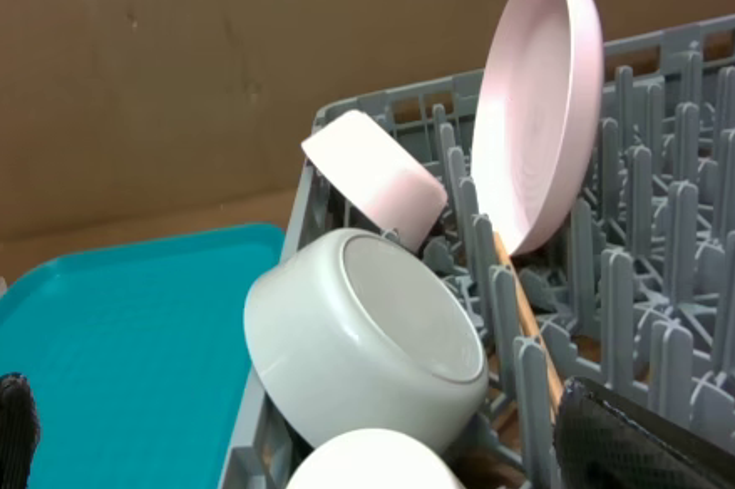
the teal tray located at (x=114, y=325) lateral offset relative to the gripper: left by 6.3 in
gripper advance to level with the teal tray: 12.6 in
